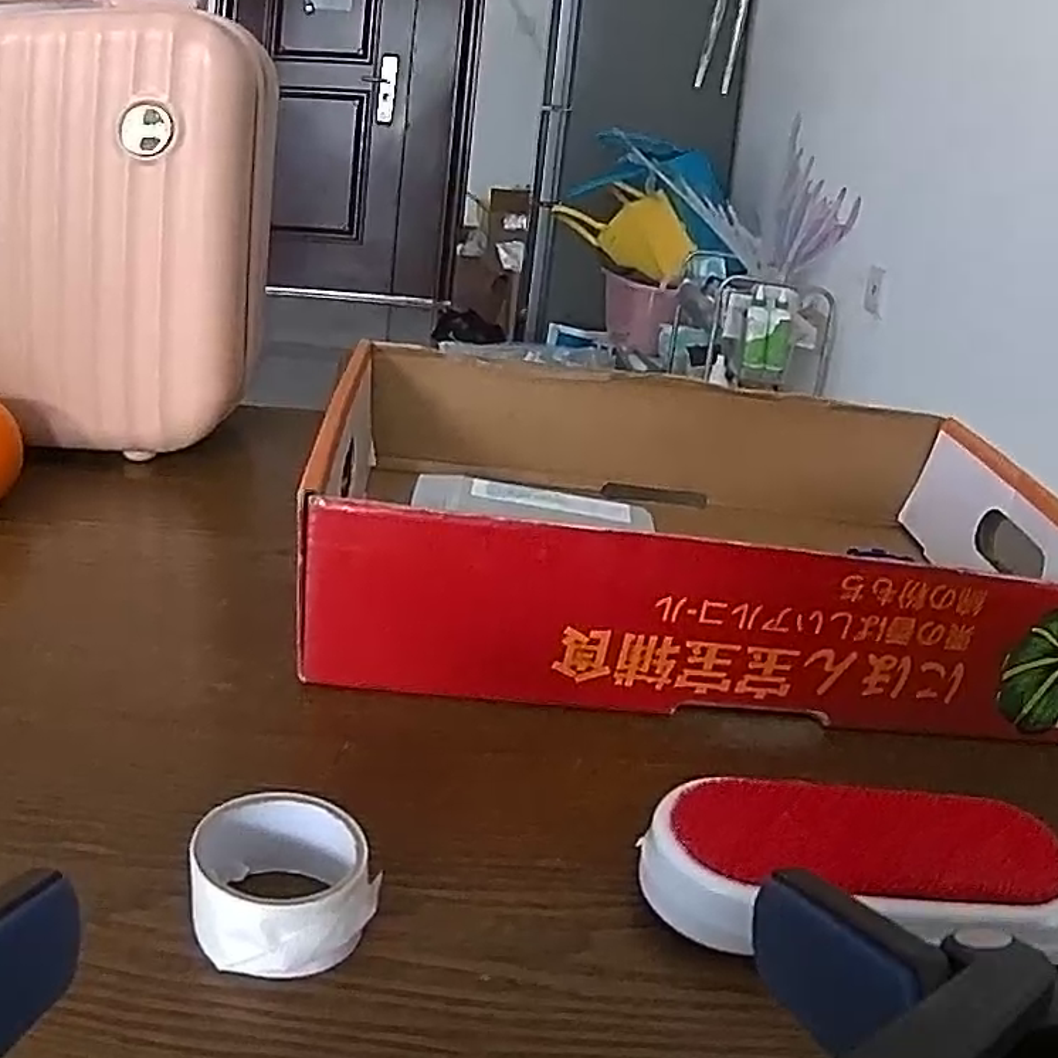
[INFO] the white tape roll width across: 45 mm
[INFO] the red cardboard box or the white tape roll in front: the white tape roll
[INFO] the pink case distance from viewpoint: 448 mm
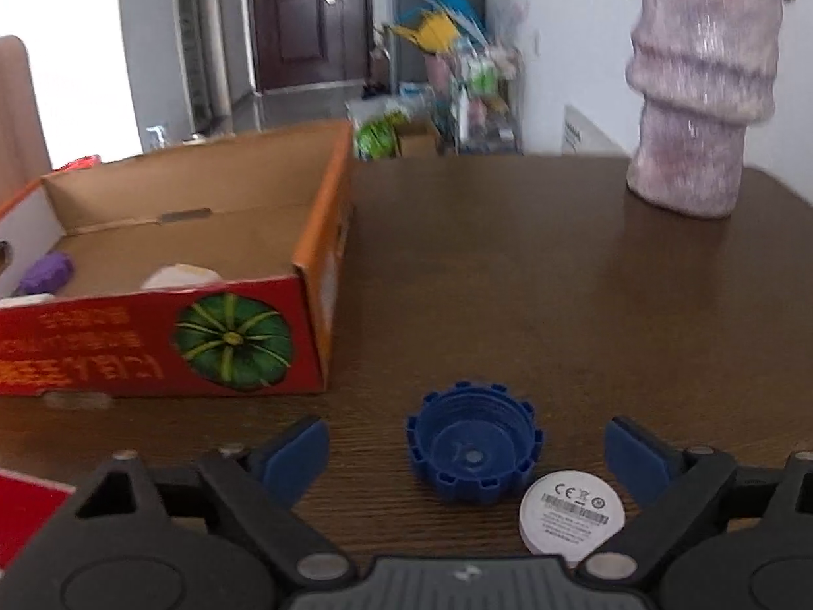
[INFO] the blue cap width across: 52 mm
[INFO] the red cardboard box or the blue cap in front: the blue cap
